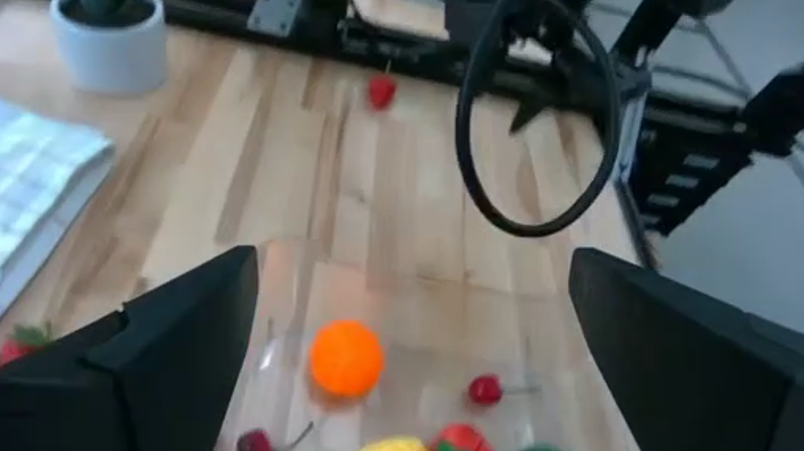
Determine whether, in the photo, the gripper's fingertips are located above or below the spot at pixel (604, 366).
above
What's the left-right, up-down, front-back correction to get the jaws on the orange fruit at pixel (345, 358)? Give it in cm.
left 2.7 centimetres; down 17.5 centimetres; forward 19.0 centimetres
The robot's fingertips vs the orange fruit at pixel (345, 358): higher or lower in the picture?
higher
